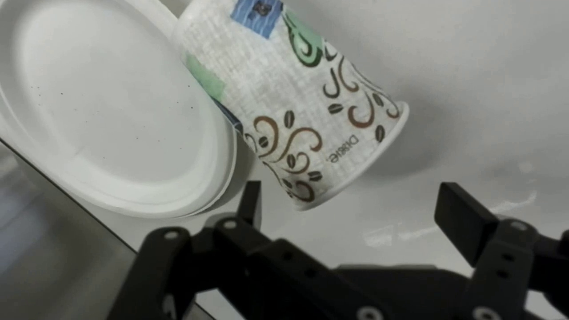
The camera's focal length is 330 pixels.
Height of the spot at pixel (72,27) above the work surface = 0.0 cm.
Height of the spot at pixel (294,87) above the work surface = 6.9 cm.
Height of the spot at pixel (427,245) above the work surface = 0.0 cm.
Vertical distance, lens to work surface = 20.9 cm.
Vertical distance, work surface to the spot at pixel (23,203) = 2.5 cm.
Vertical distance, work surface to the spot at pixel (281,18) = 5.1 cm.
